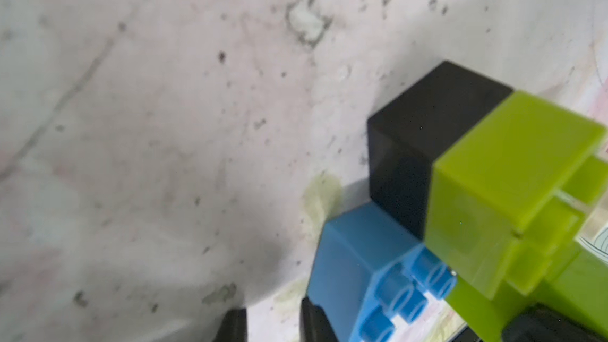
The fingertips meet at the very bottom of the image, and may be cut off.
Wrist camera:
| the blue brick in-plane fingertip correction | Right: 0.025 m and up: 0.020 m. |
